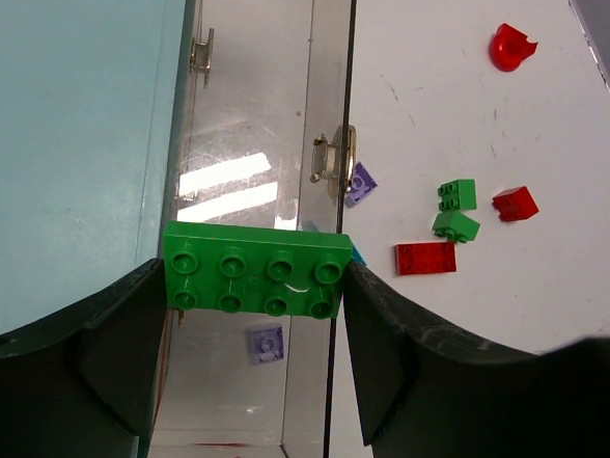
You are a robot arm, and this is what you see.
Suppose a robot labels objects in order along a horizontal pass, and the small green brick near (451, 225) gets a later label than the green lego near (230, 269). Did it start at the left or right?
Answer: left
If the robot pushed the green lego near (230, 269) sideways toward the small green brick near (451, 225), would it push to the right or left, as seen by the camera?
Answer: right
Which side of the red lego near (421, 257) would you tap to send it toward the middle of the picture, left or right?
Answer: right
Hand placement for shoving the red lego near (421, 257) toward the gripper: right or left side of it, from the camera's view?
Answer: right
